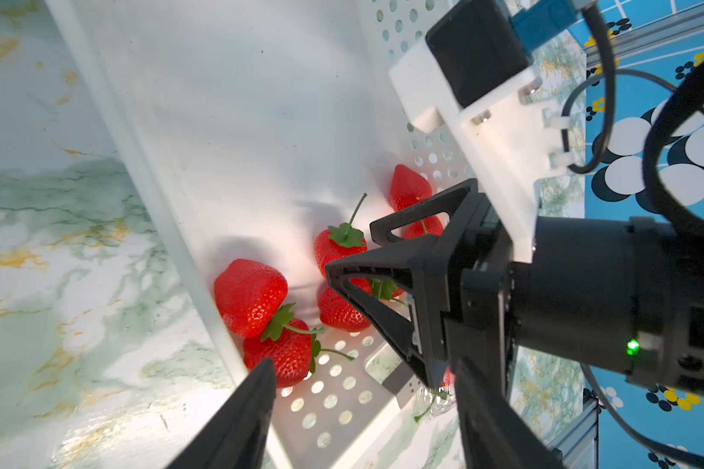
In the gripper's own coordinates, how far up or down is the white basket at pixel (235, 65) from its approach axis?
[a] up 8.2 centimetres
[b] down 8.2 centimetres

[a]

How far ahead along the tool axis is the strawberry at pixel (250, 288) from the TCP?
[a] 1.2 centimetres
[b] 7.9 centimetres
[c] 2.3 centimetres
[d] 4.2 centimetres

[b]

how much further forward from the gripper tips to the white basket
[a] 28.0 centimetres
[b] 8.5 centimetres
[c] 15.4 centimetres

[c]

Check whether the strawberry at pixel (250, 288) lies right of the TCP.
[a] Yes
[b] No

[b]

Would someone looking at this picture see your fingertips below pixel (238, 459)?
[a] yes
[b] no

[b]

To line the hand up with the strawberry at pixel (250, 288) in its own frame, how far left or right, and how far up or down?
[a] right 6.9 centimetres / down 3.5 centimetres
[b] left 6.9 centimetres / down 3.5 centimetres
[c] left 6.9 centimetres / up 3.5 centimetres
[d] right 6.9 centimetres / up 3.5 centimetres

[b]

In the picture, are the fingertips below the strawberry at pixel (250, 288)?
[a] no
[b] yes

[b]

